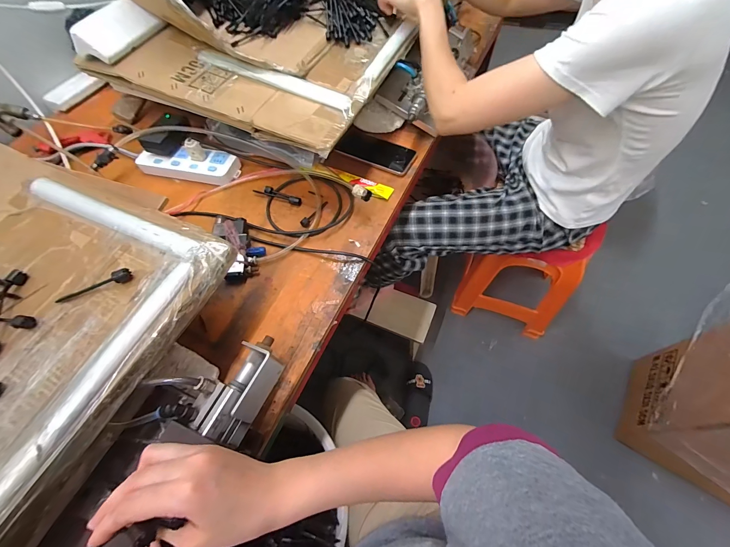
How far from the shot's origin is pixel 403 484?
28.0 centimetres

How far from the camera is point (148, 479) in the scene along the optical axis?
0.771ft

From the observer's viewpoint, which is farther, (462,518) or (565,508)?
(462,518)

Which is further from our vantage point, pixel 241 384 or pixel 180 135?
pixel 180 135

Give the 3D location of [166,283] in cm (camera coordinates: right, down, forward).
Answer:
(-23.2, 1.2, 36.8)

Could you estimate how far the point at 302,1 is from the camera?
25.54 inches

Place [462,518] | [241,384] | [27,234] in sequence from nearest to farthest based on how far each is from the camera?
[462,518]
[241,384]
[27,234]

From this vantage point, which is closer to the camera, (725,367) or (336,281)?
(336,281)

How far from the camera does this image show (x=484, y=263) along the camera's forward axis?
99.9cm

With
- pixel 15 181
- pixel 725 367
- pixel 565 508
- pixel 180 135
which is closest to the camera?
pixel 565 508

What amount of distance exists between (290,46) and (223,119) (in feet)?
0.688

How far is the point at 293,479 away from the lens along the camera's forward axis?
0.882 feet

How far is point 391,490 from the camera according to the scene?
0.915 ft

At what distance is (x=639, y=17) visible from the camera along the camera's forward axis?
0.386 m

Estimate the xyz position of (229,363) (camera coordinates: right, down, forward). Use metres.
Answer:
(-0.198, 0.131, 0.458)

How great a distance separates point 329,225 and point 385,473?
0.413 meters

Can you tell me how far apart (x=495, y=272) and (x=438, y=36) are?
0.654 metres

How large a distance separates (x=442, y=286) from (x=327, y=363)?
21.16 inches

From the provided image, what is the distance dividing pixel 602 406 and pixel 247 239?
1.278 meters

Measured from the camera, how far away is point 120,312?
0.361 metres

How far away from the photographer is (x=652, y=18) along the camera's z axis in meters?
0.384

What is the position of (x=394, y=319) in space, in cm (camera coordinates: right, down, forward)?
(10.0, 15.8, 108.1)

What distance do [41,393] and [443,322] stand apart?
3.640 feet
